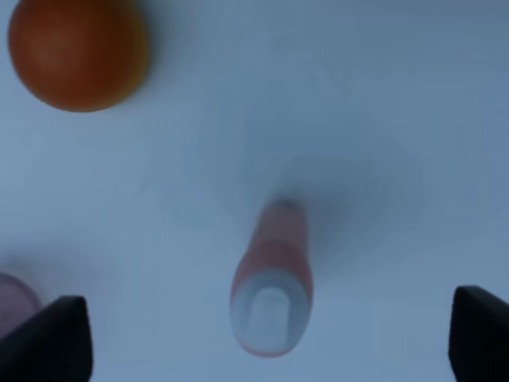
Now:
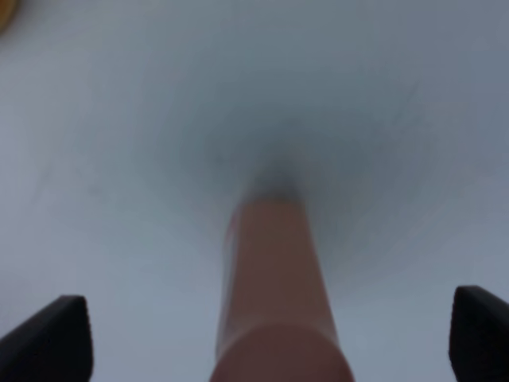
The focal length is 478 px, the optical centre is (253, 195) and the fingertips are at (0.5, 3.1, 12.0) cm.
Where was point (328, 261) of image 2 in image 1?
[319, 255]
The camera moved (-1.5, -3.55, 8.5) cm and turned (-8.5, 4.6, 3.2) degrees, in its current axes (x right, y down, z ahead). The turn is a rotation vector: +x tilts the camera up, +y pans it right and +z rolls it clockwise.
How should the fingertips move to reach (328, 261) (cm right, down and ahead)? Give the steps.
Same point in image 1: (319, 255)
Lens distortion: small
With the camera's turn undone = (319, 255) rotated by (8.5, -4.6, -3.2) degrees = (281, 181)
Parallax in y = 181 - 261 = -80 px
Pixels from centre = 181 - 195 = -14 px
Depth = (focal length · move down - pixels from centre · move ahead) / parallax = (478 · (-3.55) - (-14) · 8.5) / (-80) = (-1696.9 - (-119)) / (-80) = -1577.9 / (-80) = 19.7 cm
Right of the camera = (x - centre x) · depth / focal length = (328 - 253) · 19.7 / 478 = 3.1 cm
Down from the camera = (y - centre y) · depth / focal length = (261 - 195) · 19.7 / 478 = 2.7 cm
Offset = (right, down, depth) - fingertips = (3.1, 2.7, 19.7) - (0.5, 3.1, 12.0) = (2.6, -0.4, 7.7) cm
Would the fingertips close on that exact spot? no
